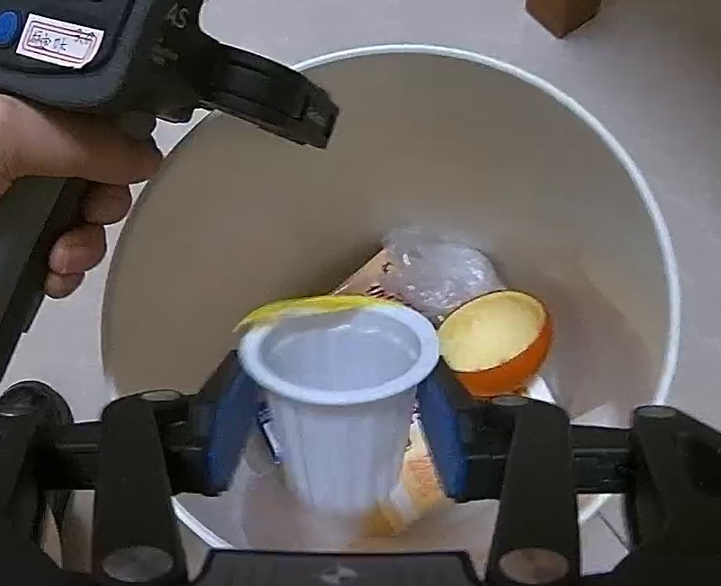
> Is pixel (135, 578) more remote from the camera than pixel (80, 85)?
nope
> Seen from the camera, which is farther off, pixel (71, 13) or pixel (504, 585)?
pixel (71, 13)
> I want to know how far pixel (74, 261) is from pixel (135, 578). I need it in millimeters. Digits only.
157
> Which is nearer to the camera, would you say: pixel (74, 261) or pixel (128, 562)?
pixel (128, 562)
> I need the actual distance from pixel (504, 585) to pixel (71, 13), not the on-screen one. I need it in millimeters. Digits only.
161
